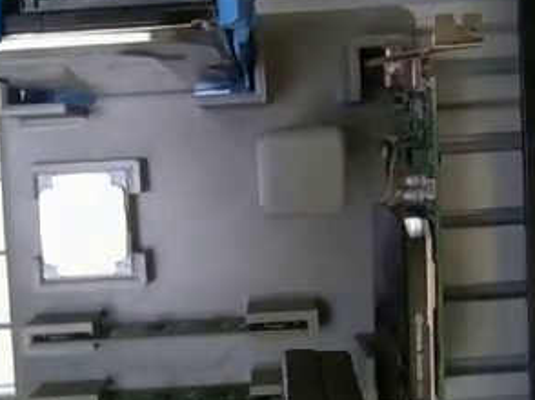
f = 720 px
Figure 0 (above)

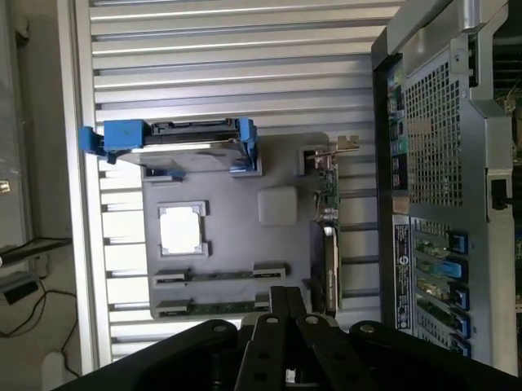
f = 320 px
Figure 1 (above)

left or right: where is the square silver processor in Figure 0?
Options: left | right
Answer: left
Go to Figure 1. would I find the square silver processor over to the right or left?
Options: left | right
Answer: left
